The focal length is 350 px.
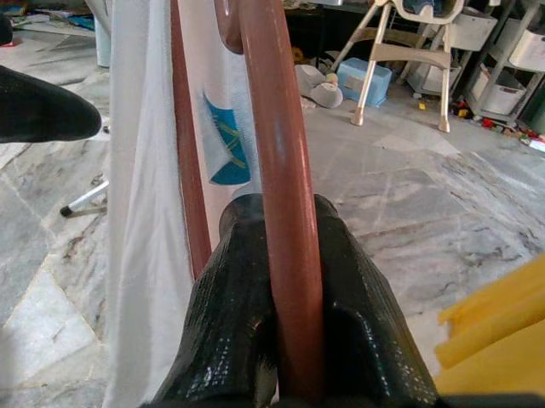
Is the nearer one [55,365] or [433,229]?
[55,365]

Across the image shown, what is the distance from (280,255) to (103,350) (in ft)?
3.006

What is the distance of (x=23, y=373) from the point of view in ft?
2.509

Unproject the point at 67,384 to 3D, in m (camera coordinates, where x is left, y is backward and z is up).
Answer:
(0.438, -0.759, -0.398)

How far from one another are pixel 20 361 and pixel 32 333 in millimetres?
62

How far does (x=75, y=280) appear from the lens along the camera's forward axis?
0.927 m

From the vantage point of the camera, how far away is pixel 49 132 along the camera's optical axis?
0.554ft

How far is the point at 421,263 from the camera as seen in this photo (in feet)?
3.658

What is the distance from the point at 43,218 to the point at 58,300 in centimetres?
30.7

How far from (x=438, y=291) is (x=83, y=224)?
1092 millimetres

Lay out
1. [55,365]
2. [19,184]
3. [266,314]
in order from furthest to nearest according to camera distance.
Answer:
[19,184], [55,365], [266,314]

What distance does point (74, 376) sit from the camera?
2.530ft

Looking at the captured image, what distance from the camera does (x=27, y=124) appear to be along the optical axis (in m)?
0.156

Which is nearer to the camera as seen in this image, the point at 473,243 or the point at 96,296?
the point at 96,296

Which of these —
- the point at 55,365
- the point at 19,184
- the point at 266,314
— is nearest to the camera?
the point at 266,314

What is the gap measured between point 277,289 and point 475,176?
1.769 m

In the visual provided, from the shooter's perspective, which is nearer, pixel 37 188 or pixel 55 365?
pixel 55 365

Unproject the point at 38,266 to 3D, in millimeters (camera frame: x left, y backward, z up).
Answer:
(623, -943, -176)

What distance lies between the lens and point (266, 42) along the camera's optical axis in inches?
2.41

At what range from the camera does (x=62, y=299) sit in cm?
88.7

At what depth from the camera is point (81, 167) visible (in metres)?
1.240

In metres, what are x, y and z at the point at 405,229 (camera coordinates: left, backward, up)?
(-0.480, -1.228, -0.098)

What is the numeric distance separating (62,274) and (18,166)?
0.523 metres
